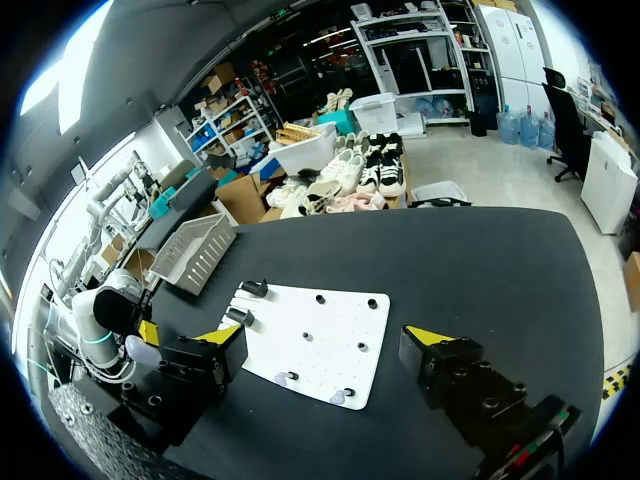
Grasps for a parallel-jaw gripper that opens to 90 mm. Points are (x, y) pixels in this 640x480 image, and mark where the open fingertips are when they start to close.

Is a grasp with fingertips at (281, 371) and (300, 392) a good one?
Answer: Yes

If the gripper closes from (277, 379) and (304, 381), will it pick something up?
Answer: Yes

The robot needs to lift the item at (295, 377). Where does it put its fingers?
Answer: [[285, 361], [297, 400]]

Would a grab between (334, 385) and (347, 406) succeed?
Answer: Yes

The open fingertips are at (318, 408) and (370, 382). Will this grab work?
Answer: Yes

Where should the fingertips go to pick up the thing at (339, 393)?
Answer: [[333, 385], [349, 406]]

